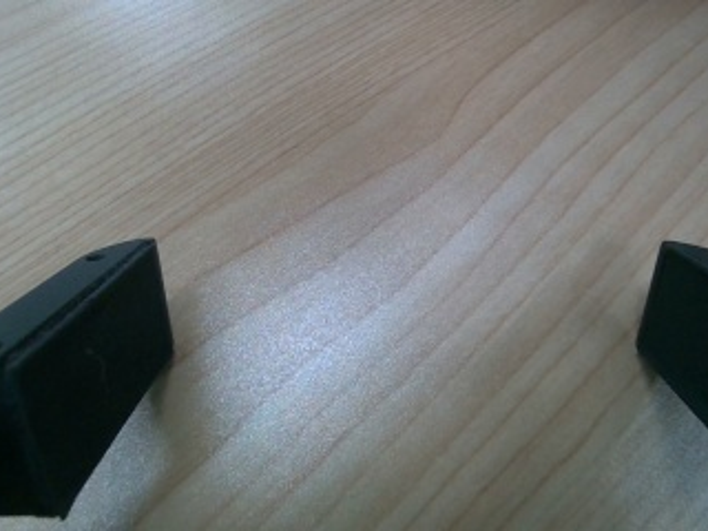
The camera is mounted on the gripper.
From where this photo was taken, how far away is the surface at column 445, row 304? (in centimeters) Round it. 10
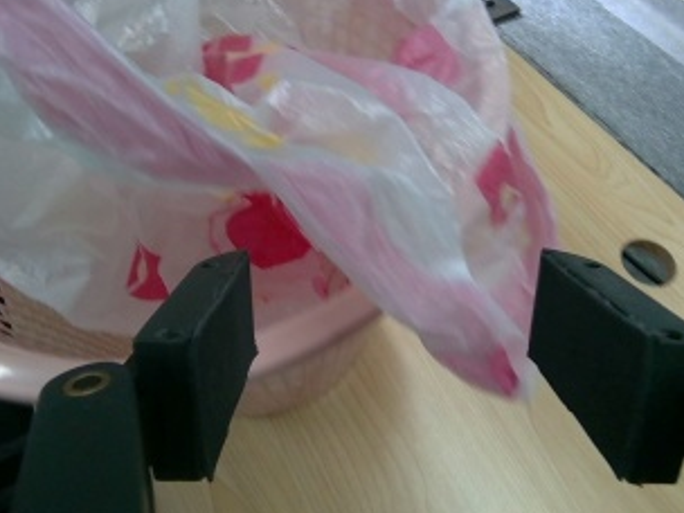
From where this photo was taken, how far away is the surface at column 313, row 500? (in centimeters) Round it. 35
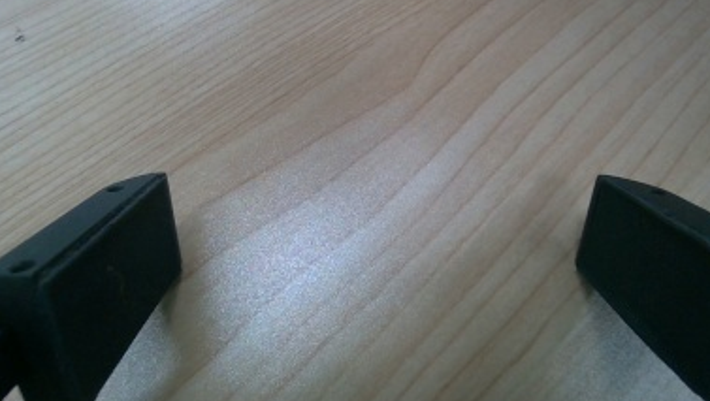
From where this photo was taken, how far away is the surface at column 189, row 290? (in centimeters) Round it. 10
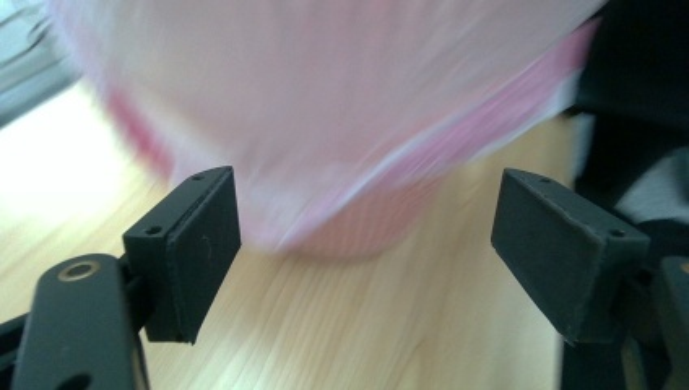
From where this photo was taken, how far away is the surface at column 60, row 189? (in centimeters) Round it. 34
